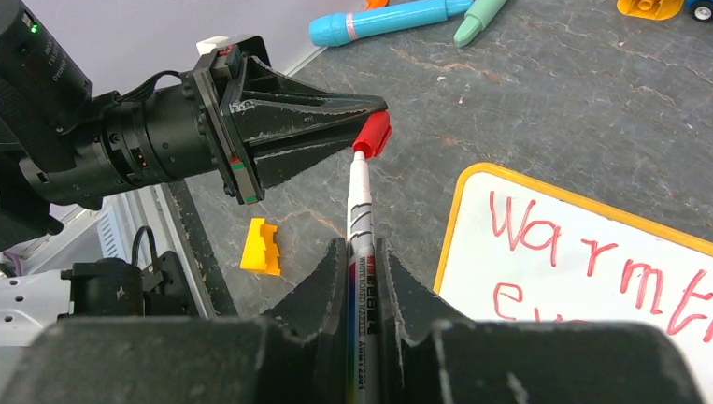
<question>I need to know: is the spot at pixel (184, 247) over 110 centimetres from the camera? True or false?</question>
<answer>False.</answer>
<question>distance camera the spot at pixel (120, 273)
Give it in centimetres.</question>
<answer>42.7 centimetres.</answer>
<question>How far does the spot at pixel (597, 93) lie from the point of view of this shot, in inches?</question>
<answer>17.0 inches.</answer>
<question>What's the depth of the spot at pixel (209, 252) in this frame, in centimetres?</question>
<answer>56.0 centimetres.</answer>
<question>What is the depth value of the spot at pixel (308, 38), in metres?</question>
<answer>0.648 metres.</answer>
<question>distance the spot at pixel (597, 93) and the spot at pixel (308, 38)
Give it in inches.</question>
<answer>16.9 inches.</answer>
